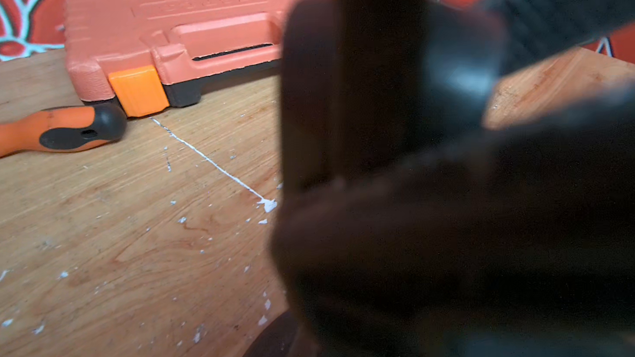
<question>How big a vertical shift, in the gripper frame, aims the gripper at the orange tool case @ [162, 43]?</question>
<answer>up 52 millimetres</answer>
<question>How big a vertical shift, in the gripper frame, aims the gripper at the orange-handled screwdriver @ [61, 130]?</question>
<answer>up 3 millimetres</answer>
<question>Teleop check — nudging the hand 100 millimetres forward, would it still be short of the orange-handled screwdriver @ [61, 130]?</question>
<answer>yes</answer>
